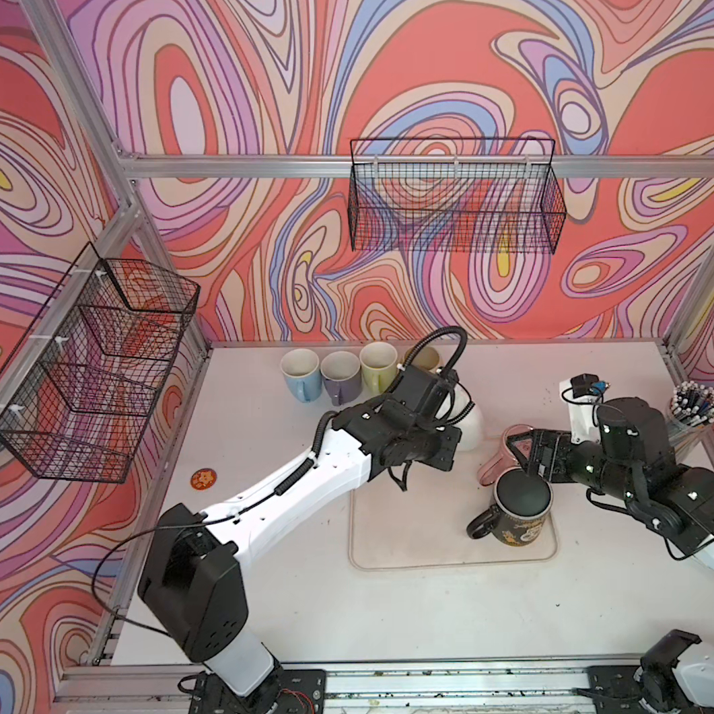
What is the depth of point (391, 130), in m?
0.889
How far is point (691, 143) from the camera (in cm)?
90.9
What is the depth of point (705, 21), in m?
0.768
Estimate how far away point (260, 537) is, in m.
0.465
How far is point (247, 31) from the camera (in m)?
0.776
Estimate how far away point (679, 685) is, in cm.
63.8
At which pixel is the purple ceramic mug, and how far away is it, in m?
(342, 377), 1.060 m
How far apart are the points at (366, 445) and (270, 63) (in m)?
0.677
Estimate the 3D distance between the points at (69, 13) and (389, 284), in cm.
69.1
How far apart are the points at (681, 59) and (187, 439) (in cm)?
115.6
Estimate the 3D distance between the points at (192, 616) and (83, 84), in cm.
84.9
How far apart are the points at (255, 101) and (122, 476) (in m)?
0.652
